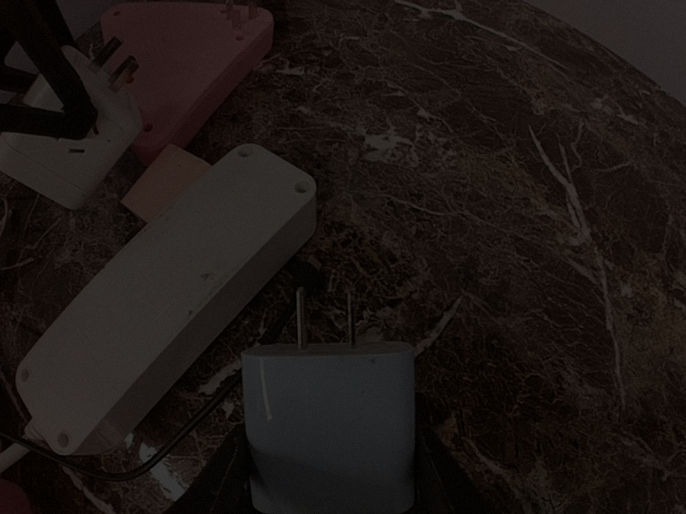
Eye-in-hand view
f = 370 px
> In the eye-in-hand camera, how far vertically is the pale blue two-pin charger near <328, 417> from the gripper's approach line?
For the arm to point straight at the pale blue two-pin charger near <328, 417>, its up/down shift in the gripper's own frame is 2.3 cm up.
